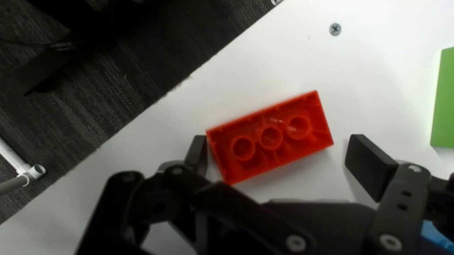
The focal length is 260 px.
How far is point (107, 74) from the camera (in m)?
0.94
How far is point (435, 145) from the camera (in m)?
0.17
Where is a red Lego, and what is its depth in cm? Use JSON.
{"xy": [273, 136], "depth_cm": 15.1}
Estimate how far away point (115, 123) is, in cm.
96.0
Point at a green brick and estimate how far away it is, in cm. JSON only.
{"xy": [442, 140], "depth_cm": 16.9}
